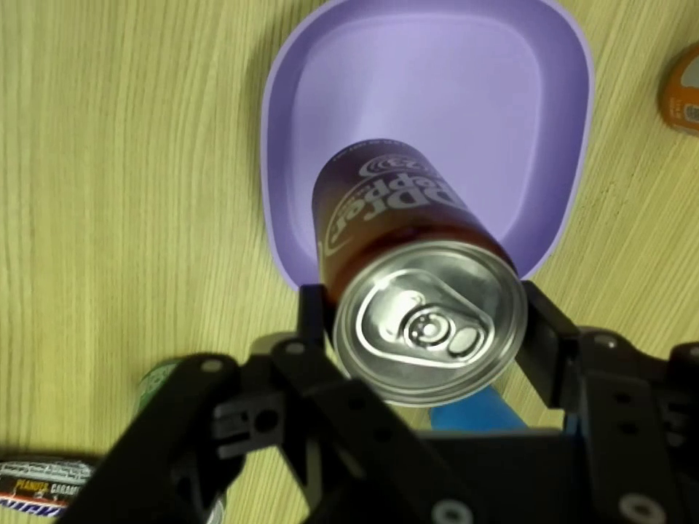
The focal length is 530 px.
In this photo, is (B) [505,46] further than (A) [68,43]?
Yes

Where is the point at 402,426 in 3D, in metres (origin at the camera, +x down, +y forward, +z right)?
(0.028, 0.092, 0.009)

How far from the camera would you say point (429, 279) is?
0.485ft

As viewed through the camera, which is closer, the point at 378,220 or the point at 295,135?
the point at 378,220

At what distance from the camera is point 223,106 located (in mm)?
287

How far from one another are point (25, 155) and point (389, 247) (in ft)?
0.759

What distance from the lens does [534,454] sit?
9.5 cm

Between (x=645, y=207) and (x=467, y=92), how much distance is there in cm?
15.9

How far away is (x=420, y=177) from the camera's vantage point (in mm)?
185

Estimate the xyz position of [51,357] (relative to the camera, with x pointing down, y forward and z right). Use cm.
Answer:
(6.1, 33.1, -19.1)

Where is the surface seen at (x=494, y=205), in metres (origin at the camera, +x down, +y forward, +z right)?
(-0.036, 0.350, 0.093)

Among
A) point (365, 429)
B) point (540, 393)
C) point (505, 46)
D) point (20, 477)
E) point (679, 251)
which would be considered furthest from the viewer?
point (679, 251)

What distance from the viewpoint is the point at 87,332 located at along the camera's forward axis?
329 millimetres

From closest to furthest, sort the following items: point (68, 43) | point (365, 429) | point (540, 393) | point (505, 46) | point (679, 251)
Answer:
point (365, 429) → point (540, 393) → point (68, 43) → point (505, 46) → point (679, 251)

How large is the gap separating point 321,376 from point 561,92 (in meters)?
0.264

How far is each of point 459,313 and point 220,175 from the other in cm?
19.5

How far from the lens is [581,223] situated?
372mm

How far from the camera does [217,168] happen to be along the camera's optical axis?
0.301 metres

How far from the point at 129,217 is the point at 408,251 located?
214 millimetres

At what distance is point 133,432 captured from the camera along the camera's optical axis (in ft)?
0.310

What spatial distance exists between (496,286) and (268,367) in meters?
0.068

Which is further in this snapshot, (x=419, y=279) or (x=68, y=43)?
(x=68, y=43)

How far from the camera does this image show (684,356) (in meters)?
0.122
